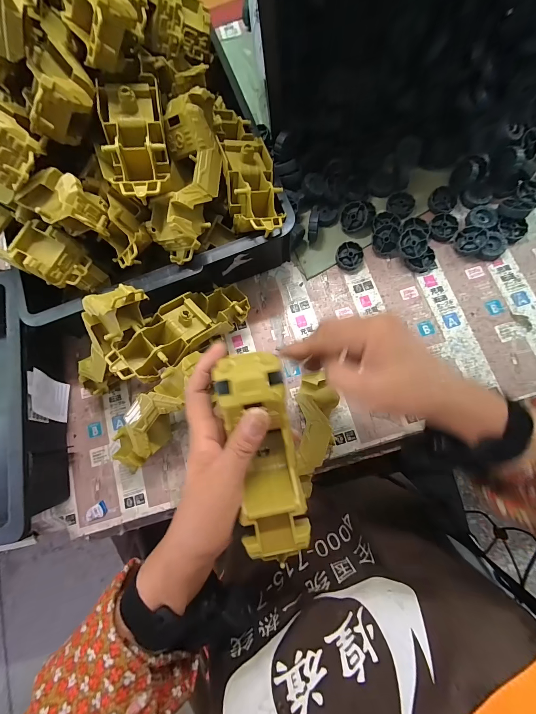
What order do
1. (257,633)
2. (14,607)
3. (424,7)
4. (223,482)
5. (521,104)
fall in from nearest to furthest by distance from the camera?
(223,482), (257,633), (424,7), (521,104), (14,607)

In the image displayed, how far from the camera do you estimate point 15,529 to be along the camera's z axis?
0.986ft

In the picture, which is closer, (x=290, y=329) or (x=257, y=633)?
(x=257, y=633)

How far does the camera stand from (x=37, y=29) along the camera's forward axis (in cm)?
26.3

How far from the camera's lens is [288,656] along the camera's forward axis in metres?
0.226

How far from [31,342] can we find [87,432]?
0.452 feet

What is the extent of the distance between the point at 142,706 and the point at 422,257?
21.17 inches

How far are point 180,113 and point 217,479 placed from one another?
13.82 inches

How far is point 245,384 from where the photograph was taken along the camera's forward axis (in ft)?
0.749

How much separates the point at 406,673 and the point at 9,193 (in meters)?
0.500

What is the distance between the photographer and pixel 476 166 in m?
0.404

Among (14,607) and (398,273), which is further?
(14,607)

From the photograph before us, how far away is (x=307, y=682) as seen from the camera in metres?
0.209

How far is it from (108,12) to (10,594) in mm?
1663

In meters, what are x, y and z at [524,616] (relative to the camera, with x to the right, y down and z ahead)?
(0.166, 0.168, 0.191)

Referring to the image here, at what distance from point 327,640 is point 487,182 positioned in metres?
0.582

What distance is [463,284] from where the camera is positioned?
41.0 cm

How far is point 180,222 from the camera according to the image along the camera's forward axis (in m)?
0.299

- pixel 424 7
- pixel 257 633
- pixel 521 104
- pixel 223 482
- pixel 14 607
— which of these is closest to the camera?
pixel 223 482

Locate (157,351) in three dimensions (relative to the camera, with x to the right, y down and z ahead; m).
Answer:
(-0.115, -0.006, 0.307)

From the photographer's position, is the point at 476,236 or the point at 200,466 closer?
the point at 200,466

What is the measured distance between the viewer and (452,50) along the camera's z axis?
1.217ft

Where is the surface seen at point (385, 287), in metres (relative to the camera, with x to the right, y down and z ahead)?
(0.167, -0.099, 0.421)
